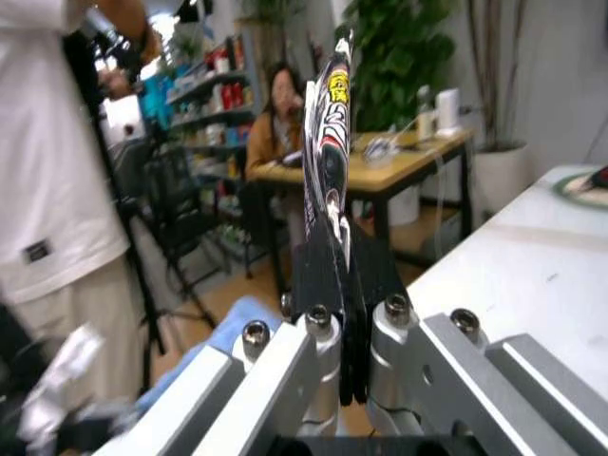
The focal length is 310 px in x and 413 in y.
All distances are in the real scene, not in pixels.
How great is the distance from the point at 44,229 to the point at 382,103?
226.5 centimetres

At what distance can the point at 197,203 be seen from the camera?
9.681 feet

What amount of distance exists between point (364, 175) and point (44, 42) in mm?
1022

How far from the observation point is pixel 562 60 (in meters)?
1.993

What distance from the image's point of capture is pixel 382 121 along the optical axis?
247.8cm

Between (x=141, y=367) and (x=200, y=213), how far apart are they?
6.495 feet

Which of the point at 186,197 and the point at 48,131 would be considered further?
the point at 186,197

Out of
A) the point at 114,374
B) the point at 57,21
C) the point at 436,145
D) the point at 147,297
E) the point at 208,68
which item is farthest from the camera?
the point at 208,68

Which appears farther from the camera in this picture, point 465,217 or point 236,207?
point 236,207

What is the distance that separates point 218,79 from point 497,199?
7.291 ft

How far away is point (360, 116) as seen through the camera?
268.2 cm

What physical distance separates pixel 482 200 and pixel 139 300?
2185mm

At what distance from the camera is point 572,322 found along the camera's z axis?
1.230 feet

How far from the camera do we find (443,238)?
6.925 ft

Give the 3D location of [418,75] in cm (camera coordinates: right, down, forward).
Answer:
(90.4, -89.3, 237.2)

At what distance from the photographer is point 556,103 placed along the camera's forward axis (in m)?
2.071

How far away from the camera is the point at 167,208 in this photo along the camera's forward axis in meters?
2.811

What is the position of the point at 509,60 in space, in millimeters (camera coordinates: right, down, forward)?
(1478, -901, 2169)

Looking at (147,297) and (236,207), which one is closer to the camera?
(147,297)

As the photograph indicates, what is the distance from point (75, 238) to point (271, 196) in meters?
1.274

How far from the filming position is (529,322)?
0.390 meters

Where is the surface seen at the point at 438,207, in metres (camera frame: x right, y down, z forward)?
(1.284, -0.155, 2.880)

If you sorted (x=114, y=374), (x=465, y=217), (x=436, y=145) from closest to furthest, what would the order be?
(x=114, y=374) < (x=436, y=145) < (x=465, y=217)
